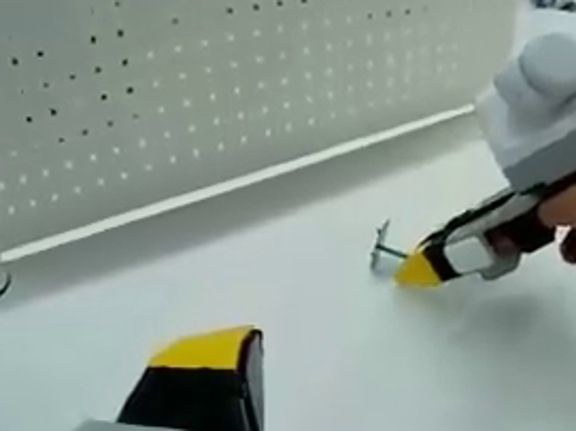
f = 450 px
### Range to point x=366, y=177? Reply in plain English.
The depth is 463 mm.

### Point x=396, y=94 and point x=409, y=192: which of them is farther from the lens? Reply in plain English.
Point x=396, y=94 is the farther one.

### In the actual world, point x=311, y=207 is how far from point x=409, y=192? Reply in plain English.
97 mm or so.

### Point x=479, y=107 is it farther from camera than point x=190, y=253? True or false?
false

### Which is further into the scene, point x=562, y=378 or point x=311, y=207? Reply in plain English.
I think point x=311, y=207.

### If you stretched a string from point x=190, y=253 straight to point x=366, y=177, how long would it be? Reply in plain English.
About 198 mm apart.

